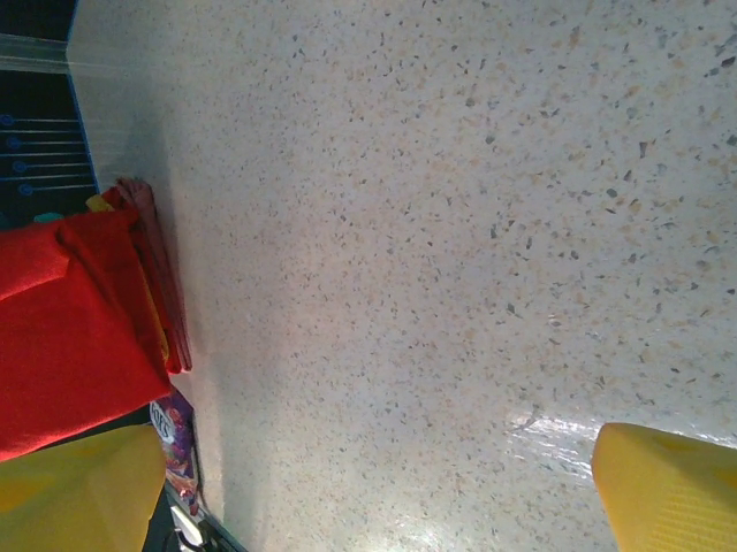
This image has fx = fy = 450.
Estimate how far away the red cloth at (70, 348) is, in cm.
45.2
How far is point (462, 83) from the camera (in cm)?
17.8
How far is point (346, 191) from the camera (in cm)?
24.7
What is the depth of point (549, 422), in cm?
18.0
